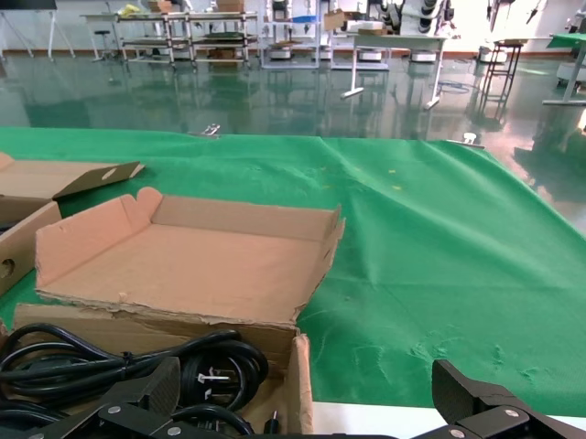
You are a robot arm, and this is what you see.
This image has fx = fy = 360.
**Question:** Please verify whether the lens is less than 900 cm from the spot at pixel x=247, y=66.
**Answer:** Yes

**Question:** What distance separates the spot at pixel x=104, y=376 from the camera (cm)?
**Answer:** 24.6 cm

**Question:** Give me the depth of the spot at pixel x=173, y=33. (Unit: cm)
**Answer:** 540.6 cm

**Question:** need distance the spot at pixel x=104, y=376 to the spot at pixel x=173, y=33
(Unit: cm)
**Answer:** 619.7 cm

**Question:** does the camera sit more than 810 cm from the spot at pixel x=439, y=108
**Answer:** No

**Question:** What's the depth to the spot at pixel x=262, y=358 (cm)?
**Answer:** 25.6 cm

